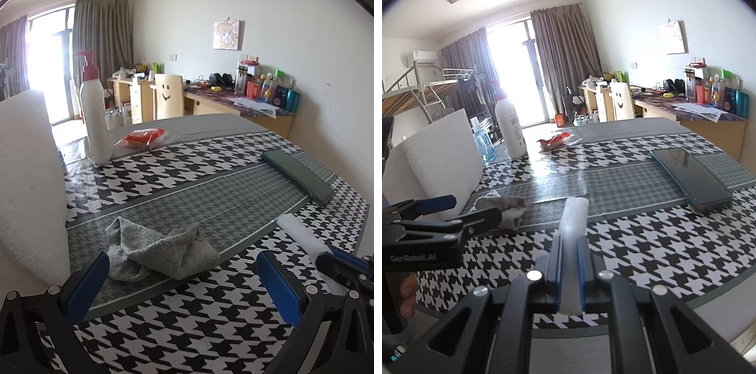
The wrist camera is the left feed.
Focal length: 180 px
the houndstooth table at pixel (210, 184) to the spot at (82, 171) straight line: 21.2 centimeters
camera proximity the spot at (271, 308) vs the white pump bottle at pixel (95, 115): the spot at (271, 308)
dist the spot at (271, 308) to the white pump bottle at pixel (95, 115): 32.7 centimeters
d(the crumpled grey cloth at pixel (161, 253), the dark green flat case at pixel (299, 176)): 27.8 centimeters
